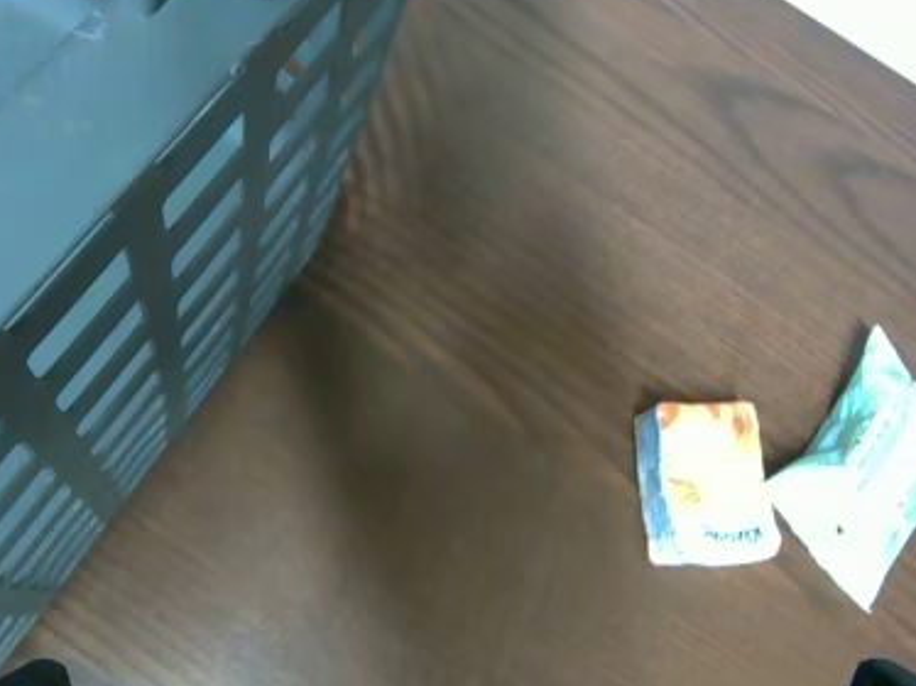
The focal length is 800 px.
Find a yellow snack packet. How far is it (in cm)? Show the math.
Pixel: (709, 523)
Endpoints: (696, 405), (717, 563)
Size in the image = sqrt((717 - 696)**2 + (563 - 405)**2) = 159 px
Actual size ~ 7.3 cm
Distance from the camera = focal length * actual size / size in the image = 800 * 7.3 / 159 = 36.7 cm
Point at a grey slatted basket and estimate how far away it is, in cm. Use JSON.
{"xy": [50, 238], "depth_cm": 8.7}
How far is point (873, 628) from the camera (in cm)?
39.6
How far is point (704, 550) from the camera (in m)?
0.360
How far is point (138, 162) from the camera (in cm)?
9.0
